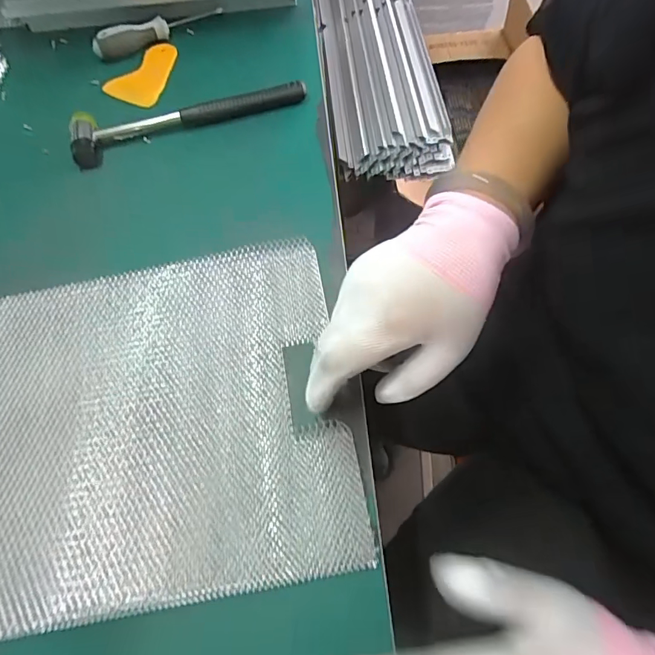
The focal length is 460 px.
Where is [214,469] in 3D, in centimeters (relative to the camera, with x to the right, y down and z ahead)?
(-7.8, 9.8, 31.5)

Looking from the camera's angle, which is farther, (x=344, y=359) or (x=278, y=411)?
(x=278, y=411)

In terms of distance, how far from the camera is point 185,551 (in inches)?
11.36

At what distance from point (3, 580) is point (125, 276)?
0.23 m

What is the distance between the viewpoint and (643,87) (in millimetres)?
218

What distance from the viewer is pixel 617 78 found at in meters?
0.23

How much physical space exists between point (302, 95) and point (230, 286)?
0.24 metres

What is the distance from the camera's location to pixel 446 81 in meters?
1.13

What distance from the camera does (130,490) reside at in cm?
30.9

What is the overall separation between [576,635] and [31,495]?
1.119ft

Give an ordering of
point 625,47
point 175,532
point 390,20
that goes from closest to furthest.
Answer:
1. point 625,47
2. point 175,532
3. point 390,20

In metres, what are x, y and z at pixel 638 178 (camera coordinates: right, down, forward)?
(0.153, -0.073, 0.225)

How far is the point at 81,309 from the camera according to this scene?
376 mm

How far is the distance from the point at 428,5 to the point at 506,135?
1.45m

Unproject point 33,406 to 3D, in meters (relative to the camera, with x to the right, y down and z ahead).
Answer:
(-0.222, 0.060, 0.345)

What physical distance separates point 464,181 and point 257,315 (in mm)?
186

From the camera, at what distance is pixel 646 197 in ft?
0.73

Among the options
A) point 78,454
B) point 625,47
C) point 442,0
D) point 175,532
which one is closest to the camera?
point 625,47

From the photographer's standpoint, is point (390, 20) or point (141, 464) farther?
point (390, 20)

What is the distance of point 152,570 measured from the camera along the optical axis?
0.928 feet

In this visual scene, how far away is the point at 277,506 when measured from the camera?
306 millimetres

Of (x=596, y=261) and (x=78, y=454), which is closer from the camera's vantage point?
(x=596, y=261)

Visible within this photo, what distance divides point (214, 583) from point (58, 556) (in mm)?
105
